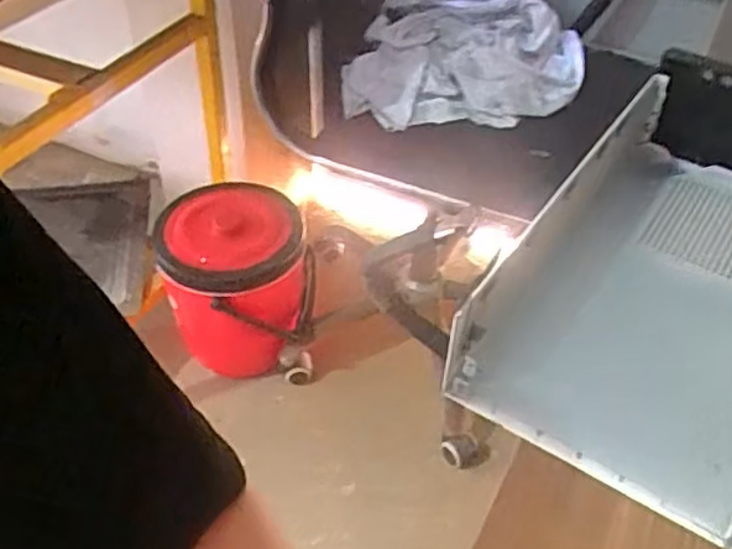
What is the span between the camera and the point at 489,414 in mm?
430

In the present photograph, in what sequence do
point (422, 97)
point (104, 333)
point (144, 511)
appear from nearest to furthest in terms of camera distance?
point (104, 333) < point (144, 511) < point (422, 97)

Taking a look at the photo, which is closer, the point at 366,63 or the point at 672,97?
the point at 672,97

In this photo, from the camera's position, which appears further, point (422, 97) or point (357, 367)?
point (357, 367)

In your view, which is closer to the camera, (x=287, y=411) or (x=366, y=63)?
(x=366, y=63)

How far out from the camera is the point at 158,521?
12.89 inches

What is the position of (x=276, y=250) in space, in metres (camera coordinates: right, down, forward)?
(-0.138, -0.037, 1.157)

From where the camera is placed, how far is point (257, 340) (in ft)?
3.891

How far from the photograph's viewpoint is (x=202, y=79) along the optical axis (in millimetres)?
1173

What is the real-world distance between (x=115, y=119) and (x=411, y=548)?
995mm

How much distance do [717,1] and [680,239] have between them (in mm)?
879

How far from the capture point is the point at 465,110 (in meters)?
1.063

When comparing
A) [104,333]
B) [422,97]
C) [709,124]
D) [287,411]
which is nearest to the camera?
[104,333]

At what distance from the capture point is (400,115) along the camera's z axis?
104.6 cm

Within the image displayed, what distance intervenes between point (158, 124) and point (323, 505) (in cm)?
76.2

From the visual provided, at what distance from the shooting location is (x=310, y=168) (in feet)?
4.601

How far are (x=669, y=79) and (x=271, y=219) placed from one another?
0.698 metres

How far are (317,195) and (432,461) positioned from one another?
57.5cm

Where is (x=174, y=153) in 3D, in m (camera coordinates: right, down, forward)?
(-0.373, -0.235, 1.463)

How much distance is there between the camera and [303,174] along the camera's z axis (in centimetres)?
142.5

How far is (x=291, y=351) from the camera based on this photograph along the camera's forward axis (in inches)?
48.65

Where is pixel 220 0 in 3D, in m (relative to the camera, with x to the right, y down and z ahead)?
(-0.196, -0.369, 1.012)
